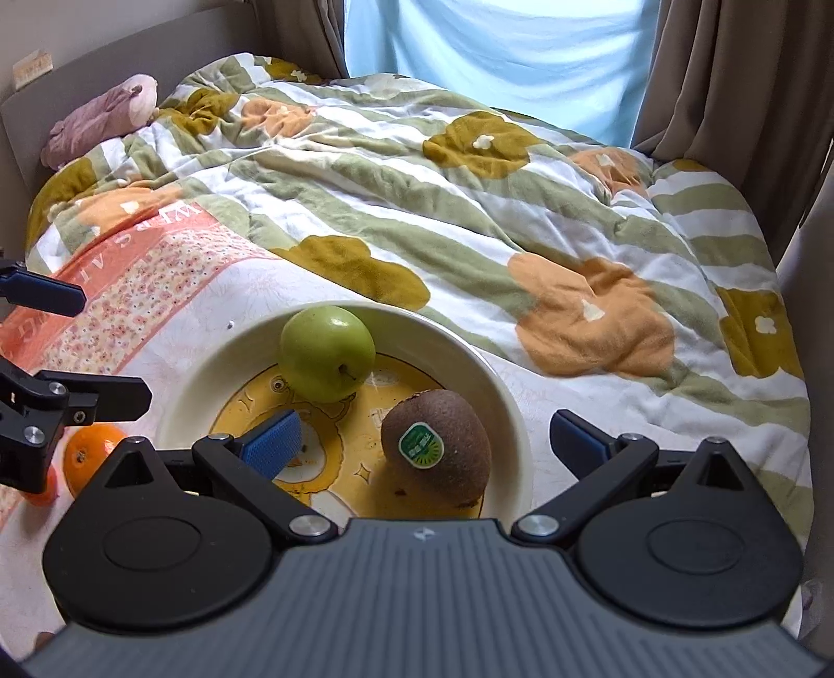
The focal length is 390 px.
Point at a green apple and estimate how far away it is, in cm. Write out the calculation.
Pixel: (326, 349)
Edges: (299, 312), (351, 393)
Size in pixels = √((351 − 299)² + (393 − 312)²) = 96 px
Physical size ≈ 5.3 cm
Distance from the camera = focal length × physical size ÷ size in pixels = 390 × 5.3 ÷ 96 = 21.5 cm
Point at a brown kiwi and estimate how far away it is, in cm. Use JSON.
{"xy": [436, 441], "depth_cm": 17.1}
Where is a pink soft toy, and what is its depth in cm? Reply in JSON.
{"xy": [123, 109], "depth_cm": 70.6}
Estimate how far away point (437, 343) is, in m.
0.230
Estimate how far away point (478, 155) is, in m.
0.779
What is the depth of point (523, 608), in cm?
3.9
